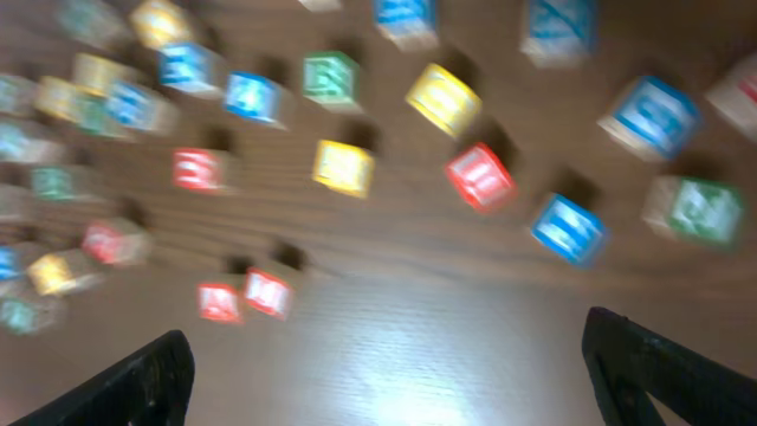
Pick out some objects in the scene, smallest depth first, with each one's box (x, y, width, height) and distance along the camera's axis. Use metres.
- green block: [668, 178, 76, 66]; 0.217 m
- blue block: [613, 77, 88, 83]; 0.217 m
- blue block: [529, 0, 67, 54]; 0.226 m
- blue block: [531, 194, 76, 71]; 0.235 m
- red block: [446, 143, 70, 70]; 0.246 m
- yellow block: [406, 64, 75, 73]; 0.247 m
- green block: [303, 52, 54, 54]; 0.265 m
- yellow block: [312, 140, 62, 58]; 0.267 m
- blue block: [226, 72, 54, 51]; 0.281 m
- blue block: [160, 43, 54, 49]; 0.292 m
- yellow block: [131, 0, 62, 50]; 0.296 m
- red block: [198, 283, 46, 41]; 0.305 m
- blue block: [106, 82, 48, 47]; 0.309 m
- yellow block: [73, 53, 56, 44]; 0.315 m
- yellow block: [34, 76, 44, 45]; 0.327 m
- green block: [32, 167, 44, 34]; 0.338 m
- yellow block: [28, 254, 47, 42]; 0.347 m

